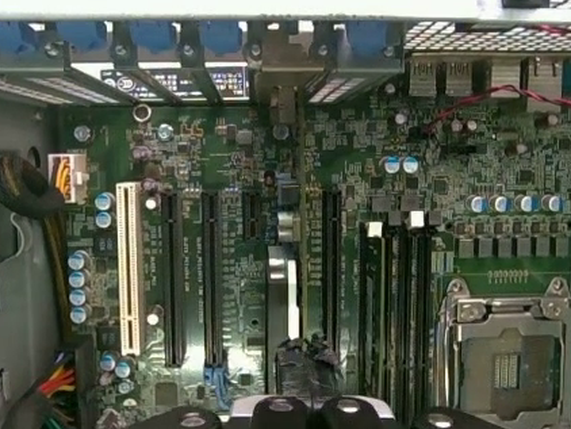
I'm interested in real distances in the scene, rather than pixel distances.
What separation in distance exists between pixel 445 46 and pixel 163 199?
15.1 centimetres

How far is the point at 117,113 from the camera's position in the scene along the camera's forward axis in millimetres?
265

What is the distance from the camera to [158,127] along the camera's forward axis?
10.52 inches

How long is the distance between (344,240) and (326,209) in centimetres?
1.9

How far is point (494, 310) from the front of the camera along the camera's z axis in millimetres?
284

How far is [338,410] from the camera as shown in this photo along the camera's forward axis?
0.359 feet

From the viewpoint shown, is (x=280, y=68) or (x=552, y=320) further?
(x=552, y=320)

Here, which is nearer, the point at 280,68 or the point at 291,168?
the point at 280,68

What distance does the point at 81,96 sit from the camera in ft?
0.748

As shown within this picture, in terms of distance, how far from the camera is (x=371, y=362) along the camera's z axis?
0.284 meters

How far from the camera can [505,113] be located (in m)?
0.276

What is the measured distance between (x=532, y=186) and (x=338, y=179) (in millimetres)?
103

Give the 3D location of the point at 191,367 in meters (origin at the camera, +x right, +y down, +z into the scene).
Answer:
(-0.049, 0.080, 0.281)

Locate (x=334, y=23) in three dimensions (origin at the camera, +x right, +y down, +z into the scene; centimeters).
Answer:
(1.5, -5.8, 16.0)

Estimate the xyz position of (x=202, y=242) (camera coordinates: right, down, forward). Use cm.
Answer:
(-4.3, 1.4, 27.4)

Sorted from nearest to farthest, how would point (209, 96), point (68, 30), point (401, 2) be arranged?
point (401, 2) → point (68, 30) → point (209, 96)

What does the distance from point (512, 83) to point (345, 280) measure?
0.125 m

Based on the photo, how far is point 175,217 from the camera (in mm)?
267

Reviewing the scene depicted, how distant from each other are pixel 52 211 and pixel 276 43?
0.122 m

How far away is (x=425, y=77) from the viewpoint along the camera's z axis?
10.08 inches

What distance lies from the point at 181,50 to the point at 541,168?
0.683ft

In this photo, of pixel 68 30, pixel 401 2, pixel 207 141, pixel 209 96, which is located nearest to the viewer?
pixel 401 2

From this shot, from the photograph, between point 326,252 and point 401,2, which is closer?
point 401,2
